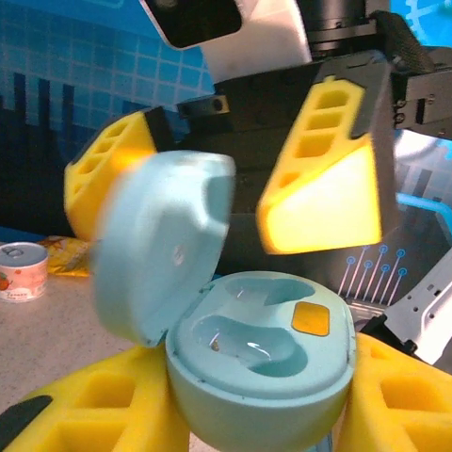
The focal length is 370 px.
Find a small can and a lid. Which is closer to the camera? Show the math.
Small can: at (20, 271), depth ≈ 52.6 cm
Lid: at (159, 247), depth ≈ 6.5 cm
Compare the depths: 6.5 < 52.6
Closer to the camera: lid
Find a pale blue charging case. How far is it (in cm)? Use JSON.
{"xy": [260, 362], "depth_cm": 7.2}
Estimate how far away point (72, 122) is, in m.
0.66
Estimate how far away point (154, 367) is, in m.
0.07
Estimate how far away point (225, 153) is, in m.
0.18
